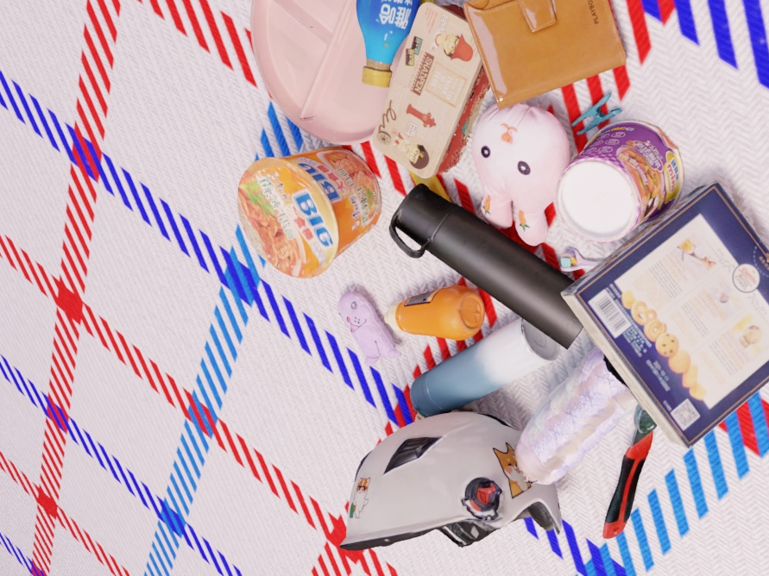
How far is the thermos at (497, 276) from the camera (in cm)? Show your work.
Opposite edges: (393, 215), (581, 327)
Actual span across the view ≈ 24.3 cm
Span in pixels = √((581 − 393)² + (327 − 215)²) = 219 px
Focal length ≈ 790 px
Distance from the camera = focal length × actual span / span in pixels = 790 × 24.3 / 219 = 87.7 cm
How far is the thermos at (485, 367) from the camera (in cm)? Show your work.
Opposite edges: (412, 406), (546, 335)
Actual span across the view ≈ 18.5 cm
Span in pixels = √((546 − 412)² + (406 − 335)²) = 152 px
Distance from the camera = focal length × actual span / span in pixels = 790 × 18.5 / 152 = 96.2 cm
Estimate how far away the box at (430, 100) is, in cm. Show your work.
Opposite edges: (461, 9), (396, 163)
Actual span across the view ≈ 17.8 cm
Span in pixels = √((461 − 396)² + (163 − 9)²) = 167 px
Distance from the camera = focal length × actual span / span in pixels = 790 × 17.8 / 167 = 84.2 cm
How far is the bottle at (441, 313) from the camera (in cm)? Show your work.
Opposite edges: (385, 316), (485, 316)
Actual span across the view ≈ 12.4 cm
Span in pixels = 485 − 385 = 100 px
Distance from the camera = focal length × actual span / span in pixels = 790 × 12.4 / 100 = 98.0 cm
